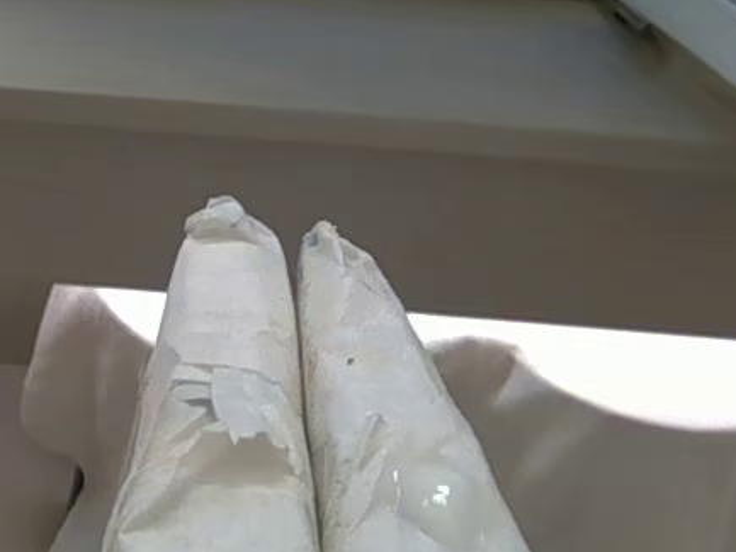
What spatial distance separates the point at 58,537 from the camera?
801 millimetres

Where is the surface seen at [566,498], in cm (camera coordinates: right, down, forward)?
(12.6, 14.6, 73.6)

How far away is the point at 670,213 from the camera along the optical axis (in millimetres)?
480

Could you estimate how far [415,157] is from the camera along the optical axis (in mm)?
452

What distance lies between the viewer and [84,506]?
79.7 cm

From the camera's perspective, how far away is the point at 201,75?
44.1cm

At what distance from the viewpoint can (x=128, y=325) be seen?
701 millimetres

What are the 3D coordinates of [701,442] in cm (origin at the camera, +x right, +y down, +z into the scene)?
(19.9, 10.3, 70.4)

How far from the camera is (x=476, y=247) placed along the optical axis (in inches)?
19.14

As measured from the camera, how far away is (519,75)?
47.8 cm

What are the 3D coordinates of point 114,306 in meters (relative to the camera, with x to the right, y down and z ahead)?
(-0.167, 0.020, 0.706)

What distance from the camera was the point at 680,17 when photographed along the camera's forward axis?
0.46m
